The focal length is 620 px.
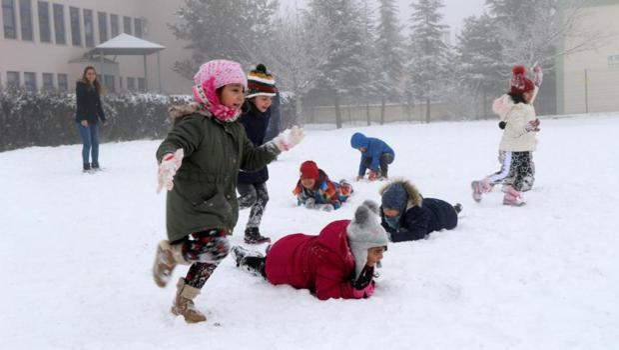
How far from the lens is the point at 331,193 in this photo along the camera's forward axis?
7676 millimetres

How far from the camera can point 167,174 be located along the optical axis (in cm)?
312

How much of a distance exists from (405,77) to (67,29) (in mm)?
26028

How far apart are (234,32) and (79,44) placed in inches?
387

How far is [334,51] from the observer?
4019 centimetres

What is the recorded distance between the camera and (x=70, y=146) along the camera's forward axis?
18.0 m

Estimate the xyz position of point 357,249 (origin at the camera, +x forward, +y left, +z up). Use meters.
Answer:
(4.01, -0.31, -0.48)

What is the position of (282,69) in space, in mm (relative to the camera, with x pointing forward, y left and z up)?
(37188, 1636, 6278)

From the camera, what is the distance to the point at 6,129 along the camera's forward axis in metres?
16.8

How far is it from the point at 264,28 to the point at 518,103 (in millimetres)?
35667

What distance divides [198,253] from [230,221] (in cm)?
29

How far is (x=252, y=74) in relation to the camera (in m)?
5.73

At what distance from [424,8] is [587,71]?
13365mm

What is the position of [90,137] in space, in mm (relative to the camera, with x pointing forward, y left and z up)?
(11828, 4155, 710)

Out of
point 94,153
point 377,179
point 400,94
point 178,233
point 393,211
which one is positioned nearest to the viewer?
point 178,233

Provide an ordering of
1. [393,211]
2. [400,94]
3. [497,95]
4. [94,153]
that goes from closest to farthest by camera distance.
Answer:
[393,211]
[94,153]
[497,95]
[400,94]

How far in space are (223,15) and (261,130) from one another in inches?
1389

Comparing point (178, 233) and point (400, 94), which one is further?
point (400, 94)

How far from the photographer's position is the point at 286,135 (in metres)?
4.03

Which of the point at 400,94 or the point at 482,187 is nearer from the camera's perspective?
the point at 482,187

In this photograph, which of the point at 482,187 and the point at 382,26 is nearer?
the point at 482,187

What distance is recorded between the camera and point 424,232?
5.70m

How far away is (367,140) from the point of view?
33.9 feet
